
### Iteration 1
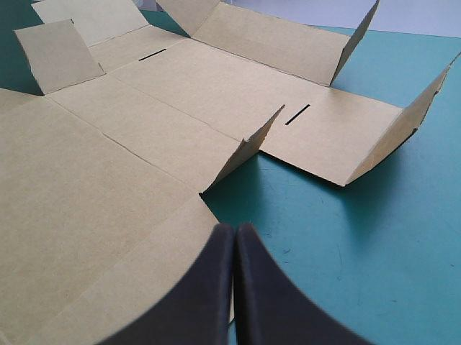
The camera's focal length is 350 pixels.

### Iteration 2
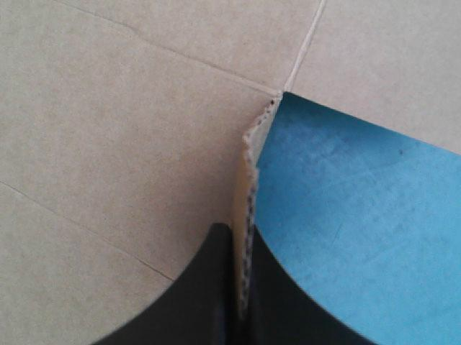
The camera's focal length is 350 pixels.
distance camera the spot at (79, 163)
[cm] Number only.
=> 20.7
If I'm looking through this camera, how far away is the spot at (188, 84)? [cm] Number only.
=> 19.3
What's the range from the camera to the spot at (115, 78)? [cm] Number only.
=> 20.1
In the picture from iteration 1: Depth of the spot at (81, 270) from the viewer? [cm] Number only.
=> 28.7
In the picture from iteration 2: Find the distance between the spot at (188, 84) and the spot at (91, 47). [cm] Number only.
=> 6.1
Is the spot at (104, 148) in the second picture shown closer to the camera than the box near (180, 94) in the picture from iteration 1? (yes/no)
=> yes
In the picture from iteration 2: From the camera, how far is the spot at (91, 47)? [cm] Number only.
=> 20.2
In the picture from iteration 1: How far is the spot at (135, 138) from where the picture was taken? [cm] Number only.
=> 41.8
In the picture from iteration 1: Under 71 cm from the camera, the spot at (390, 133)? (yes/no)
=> yes
